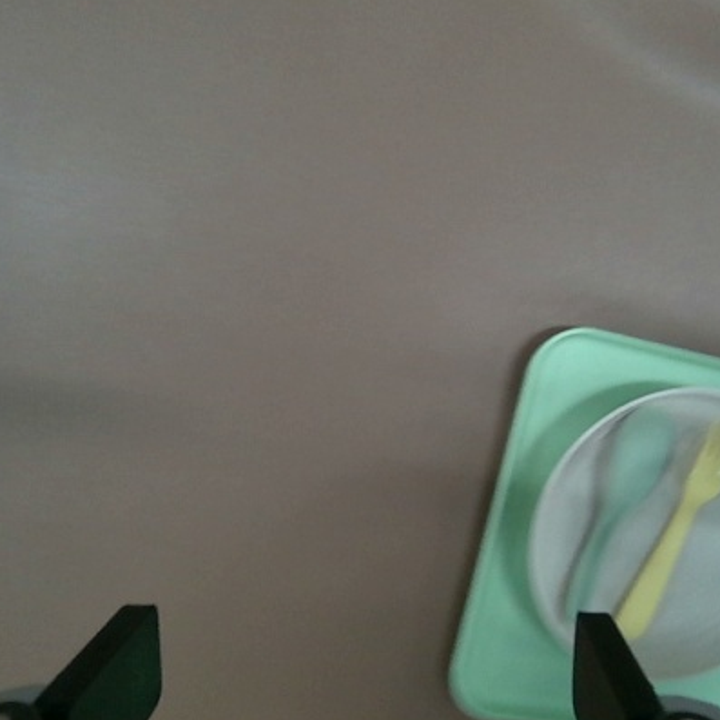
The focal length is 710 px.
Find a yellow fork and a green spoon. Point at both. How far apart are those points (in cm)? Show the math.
Yellow fork: at (715, 463), depth ~ 45.4 cm
Green spoon: at (637, 450), depth ~ 44.5 cm
Offset in the image plane ~ 5.4 cm
Depth offset = 45.4 - 44.5 = 0.9 cm
Total distance = sqrt(offset in the image plane**2 + depth offset**2) = sqrt(5.4**2 + 0.9**2) = 5.5 cm
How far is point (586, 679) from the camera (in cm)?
13.8
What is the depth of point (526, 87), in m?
0.419
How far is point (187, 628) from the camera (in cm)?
43.1
